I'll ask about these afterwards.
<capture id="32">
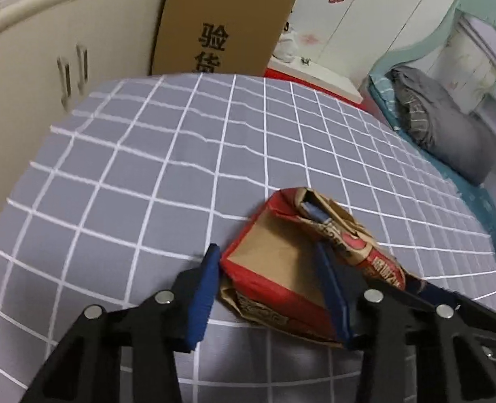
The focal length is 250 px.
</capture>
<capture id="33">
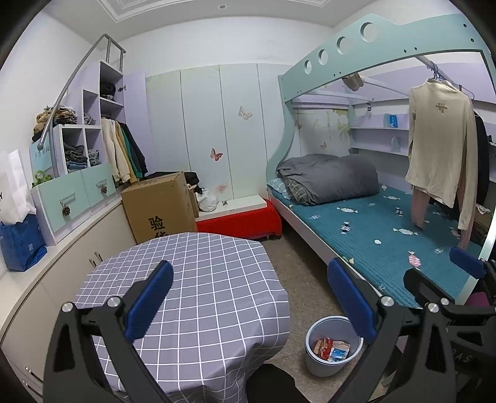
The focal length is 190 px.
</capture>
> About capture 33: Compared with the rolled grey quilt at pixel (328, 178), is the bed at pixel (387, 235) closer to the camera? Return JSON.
{"result": true}
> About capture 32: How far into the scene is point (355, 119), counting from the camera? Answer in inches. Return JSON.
{"result_in": 12.2}
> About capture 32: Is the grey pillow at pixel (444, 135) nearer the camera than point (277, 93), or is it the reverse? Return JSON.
{"result": "point (277, 93)"}
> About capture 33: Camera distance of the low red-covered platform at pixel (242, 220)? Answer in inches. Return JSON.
{"result_in": 67.8}
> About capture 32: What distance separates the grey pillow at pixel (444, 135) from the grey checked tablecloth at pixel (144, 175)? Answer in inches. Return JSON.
{"result_in": 57.2}
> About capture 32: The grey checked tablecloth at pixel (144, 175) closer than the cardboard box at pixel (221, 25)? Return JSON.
{"result": true}
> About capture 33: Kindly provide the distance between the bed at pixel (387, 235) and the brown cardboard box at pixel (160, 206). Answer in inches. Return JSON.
{"result_in": 56.8}
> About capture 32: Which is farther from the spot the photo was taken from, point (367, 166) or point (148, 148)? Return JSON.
{"result": "point (367, 166)"}
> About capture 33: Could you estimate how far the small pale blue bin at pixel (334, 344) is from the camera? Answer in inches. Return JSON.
{"result_in": 26.1}
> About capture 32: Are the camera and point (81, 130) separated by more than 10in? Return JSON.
{"result": false}
